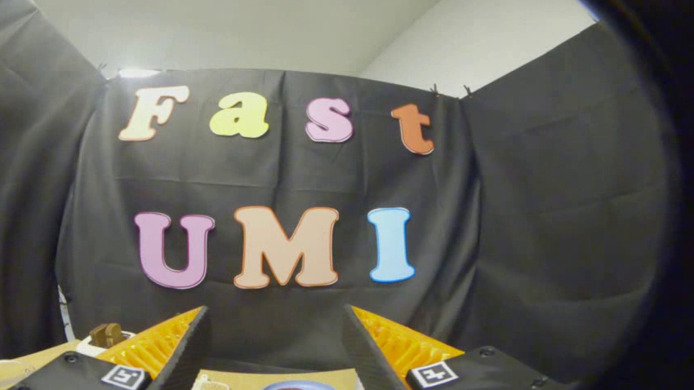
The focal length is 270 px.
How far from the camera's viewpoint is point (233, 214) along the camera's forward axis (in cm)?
88.1

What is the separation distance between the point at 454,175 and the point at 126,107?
1.54m

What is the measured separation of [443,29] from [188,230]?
6.946ft

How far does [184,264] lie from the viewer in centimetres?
77.6

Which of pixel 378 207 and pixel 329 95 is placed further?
pixel 329 95

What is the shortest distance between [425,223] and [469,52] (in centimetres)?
123.1

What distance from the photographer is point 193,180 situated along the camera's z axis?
0.87m

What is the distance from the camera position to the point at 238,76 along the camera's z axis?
1.10 metres

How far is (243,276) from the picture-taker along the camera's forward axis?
2.699ft

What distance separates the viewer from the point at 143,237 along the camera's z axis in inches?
29.64

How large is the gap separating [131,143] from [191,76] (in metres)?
0.49

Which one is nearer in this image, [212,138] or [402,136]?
[212,138]

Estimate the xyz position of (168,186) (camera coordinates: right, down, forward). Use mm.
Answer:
(-657, -44, 838)

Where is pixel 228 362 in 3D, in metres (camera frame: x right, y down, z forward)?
(-0.388, 0.707, 0.717)

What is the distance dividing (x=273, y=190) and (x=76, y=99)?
43.38 inches

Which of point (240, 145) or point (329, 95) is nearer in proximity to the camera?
point (240, 145)

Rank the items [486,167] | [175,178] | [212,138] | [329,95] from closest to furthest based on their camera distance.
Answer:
1. [175,178]
2. [212,138]
3. [486,167]
4. [329,95]

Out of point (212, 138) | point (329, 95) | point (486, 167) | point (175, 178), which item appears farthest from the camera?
point (329, 95)

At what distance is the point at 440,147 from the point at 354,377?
42.87 inches

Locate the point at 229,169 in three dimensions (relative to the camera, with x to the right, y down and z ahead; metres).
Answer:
(-0.437, -0.115, 0.930)

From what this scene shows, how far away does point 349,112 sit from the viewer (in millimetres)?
1148

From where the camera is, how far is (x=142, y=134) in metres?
0.86

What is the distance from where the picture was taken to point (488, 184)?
3.409 ft
